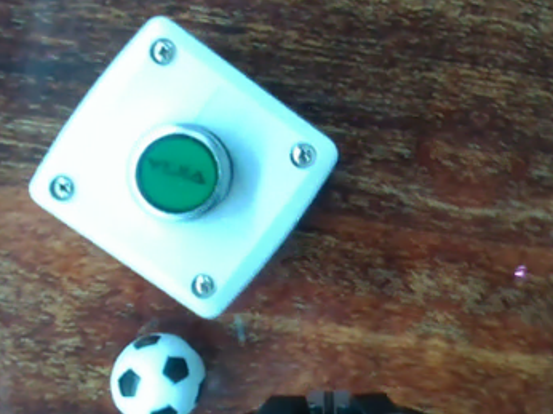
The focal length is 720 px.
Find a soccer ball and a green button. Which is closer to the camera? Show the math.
Soccer ball: at (160, 365), depth ≈ 27.2 cm
Green button: at (178, 165), depth ≈ 21.0 cm
Depths: 21.0 < 27.2
Answer: green button
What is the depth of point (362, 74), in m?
0.293
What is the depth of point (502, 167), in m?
0.300
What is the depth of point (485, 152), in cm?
29.9
